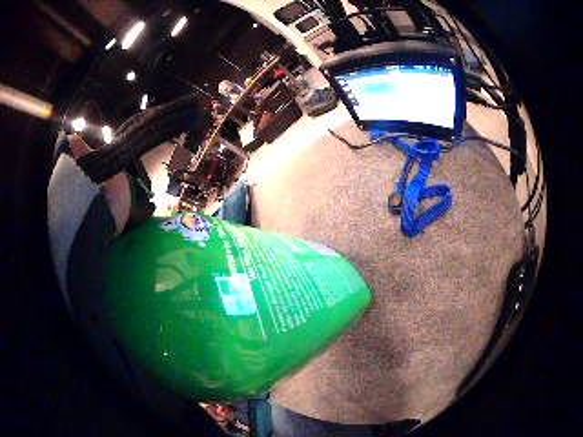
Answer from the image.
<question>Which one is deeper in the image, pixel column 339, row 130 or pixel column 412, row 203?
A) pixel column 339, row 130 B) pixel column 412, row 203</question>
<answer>A) pixel column 339, row 130</answer>
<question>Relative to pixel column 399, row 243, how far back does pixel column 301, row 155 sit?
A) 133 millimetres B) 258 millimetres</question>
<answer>A) 133 millimetres</answer>
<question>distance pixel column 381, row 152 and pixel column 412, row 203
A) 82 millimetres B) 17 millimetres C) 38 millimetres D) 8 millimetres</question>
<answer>A) 82 millimetres</answer>
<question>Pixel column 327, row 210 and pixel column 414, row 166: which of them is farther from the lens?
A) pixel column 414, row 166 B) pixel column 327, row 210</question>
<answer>B) pixel column 327, row 210</answer>
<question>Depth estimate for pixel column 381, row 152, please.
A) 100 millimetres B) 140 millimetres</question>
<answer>B) 140 millimetres</answer>
